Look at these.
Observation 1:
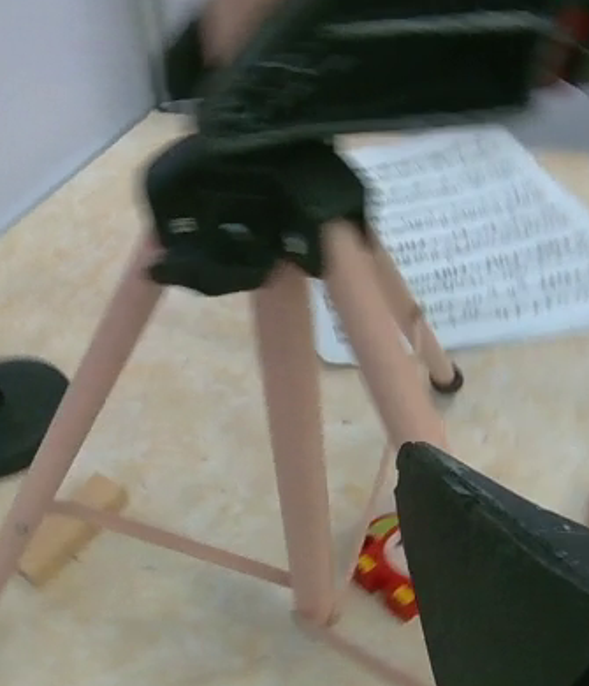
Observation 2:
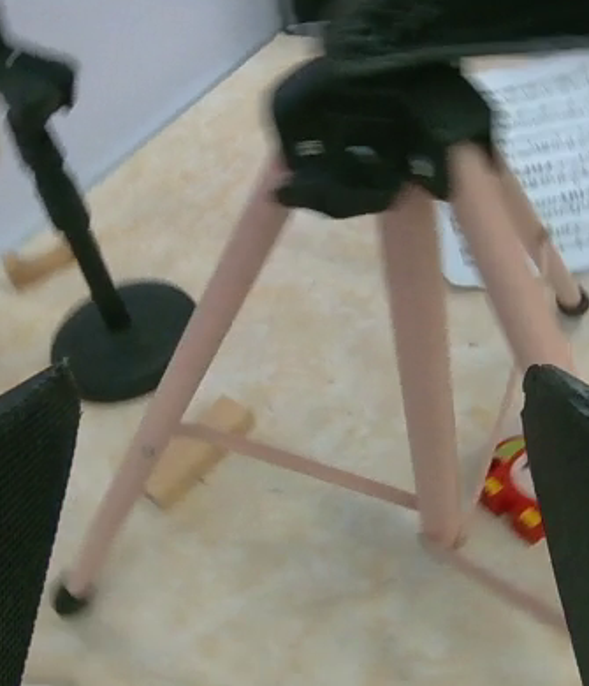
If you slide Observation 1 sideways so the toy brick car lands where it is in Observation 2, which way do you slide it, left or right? right
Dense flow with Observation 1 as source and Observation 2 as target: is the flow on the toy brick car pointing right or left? right
